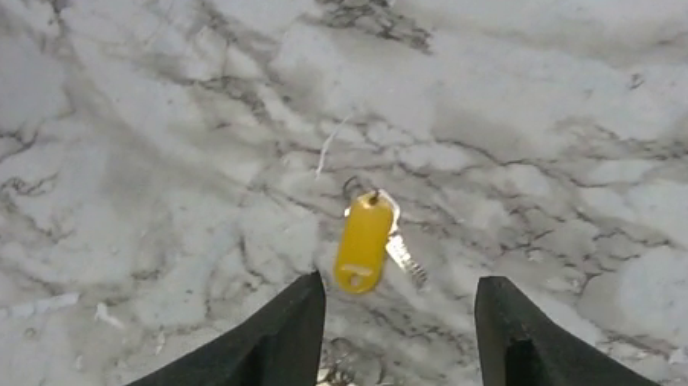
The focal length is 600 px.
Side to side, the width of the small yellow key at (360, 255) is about 21 millimeters.
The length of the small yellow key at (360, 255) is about 49 millimeters.
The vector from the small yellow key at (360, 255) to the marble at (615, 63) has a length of 158 millimeters.
